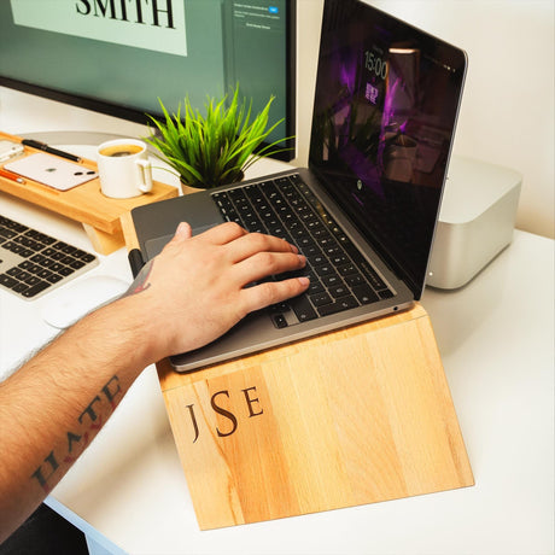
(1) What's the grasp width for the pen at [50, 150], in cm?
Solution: That'd be about 1.0cm.
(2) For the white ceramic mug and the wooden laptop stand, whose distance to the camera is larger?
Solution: Looks like the white ceramic mug.
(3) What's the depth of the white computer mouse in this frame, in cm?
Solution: Approximately 91.7cm.
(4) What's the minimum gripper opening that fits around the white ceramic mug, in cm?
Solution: That'd be about 7.1cm.
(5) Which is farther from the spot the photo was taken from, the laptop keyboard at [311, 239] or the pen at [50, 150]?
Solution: The pen is more distant.
